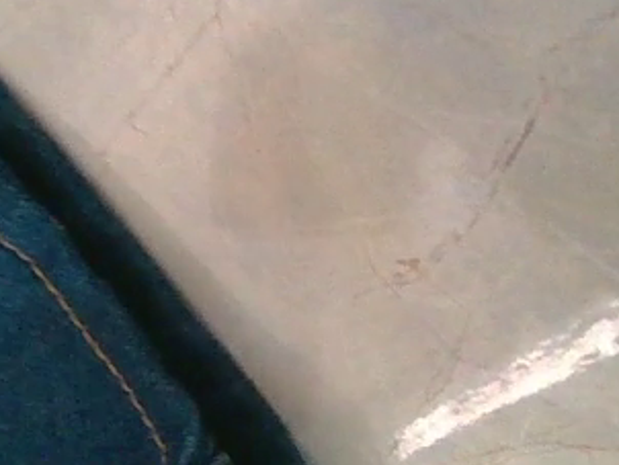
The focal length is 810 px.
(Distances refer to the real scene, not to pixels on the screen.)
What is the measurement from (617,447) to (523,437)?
0.011 meters

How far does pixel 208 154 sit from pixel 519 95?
4.0 centimetres

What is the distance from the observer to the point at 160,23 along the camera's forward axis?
0.325ft

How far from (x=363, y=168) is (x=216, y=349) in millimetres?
38

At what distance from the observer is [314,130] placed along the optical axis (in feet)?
0.322

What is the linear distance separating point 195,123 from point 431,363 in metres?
0.044

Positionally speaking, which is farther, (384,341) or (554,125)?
(384,341)

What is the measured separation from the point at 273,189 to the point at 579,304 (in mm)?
39

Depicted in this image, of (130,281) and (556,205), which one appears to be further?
(130,281)

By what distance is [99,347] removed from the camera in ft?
0.397

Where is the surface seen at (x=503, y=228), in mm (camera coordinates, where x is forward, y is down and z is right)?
(95, -1, 22)

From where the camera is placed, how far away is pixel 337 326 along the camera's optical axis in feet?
0.361

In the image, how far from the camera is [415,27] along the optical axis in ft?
0.290

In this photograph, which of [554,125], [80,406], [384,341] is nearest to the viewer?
[554,125]

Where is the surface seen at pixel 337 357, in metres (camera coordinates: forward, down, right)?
(0.112, 0.017, 0.004)

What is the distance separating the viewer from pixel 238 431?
0.122 m

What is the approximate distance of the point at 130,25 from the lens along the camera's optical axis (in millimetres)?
101

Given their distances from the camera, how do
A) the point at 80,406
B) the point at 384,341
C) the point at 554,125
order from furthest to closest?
1. the point at 80,406
2. the point at 384,341
3. the point at 554,125

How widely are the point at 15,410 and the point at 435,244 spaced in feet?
0.272

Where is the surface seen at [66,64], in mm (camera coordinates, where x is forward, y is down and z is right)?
(107, -23, -33)

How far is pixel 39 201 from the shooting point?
116mm

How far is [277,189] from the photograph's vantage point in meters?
0.104
